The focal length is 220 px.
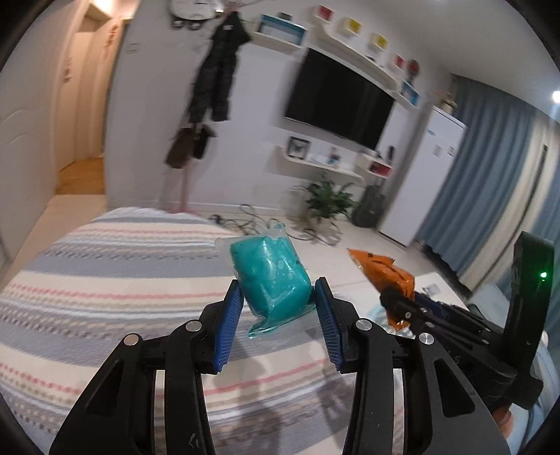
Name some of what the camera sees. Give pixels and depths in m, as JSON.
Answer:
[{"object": "coarse woven striped bedspread", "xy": [105, 280], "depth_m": 0.202}]

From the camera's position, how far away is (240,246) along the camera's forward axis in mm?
116

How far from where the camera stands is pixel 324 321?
0.095 meters

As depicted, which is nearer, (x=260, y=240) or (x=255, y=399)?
(x=260, y=240)

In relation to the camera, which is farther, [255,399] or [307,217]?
[307,217]

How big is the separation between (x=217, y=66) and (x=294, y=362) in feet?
3.938

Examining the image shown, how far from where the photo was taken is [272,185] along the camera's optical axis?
185.8cm

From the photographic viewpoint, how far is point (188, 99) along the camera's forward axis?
3.878 ft

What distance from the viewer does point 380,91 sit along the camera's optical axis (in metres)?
1.539

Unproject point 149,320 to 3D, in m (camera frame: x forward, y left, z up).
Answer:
(0.193, 0.146, -0.099)

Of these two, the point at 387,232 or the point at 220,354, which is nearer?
the point at 220,354

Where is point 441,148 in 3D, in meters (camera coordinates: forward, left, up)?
(1.719, -1.750, 0.897)

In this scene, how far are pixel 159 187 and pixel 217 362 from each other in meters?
1.742

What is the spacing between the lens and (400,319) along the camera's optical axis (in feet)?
0.491

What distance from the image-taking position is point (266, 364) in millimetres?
205

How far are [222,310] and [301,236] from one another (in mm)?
1804

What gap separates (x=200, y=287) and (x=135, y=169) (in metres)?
1.554

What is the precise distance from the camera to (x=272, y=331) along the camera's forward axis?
11.1 cm
